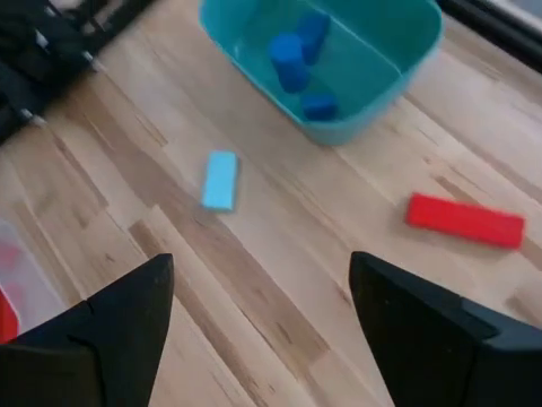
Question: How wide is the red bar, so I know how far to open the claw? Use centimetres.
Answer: 3.1

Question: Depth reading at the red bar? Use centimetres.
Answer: 32.0

